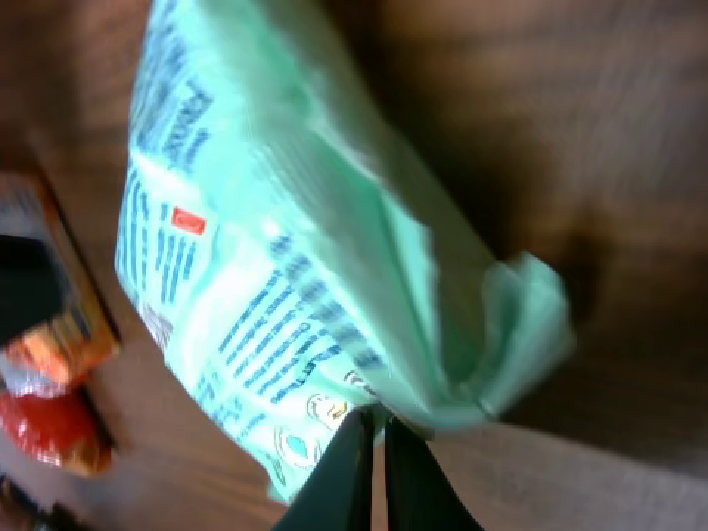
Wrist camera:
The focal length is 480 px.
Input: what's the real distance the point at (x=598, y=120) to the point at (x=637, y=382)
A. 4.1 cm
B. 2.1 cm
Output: A. 4.1 cm
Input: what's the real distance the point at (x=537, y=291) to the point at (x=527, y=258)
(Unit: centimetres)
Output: 0.6 cm
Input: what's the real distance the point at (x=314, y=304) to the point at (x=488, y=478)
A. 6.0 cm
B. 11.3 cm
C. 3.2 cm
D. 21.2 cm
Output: A. 6.0 cm
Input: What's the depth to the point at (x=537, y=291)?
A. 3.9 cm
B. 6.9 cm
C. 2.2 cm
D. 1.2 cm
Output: B. 6.9 cm
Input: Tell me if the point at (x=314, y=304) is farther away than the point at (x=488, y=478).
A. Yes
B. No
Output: B. No
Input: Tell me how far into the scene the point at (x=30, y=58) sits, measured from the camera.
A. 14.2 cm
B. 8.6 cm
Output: A. 14.2 cm
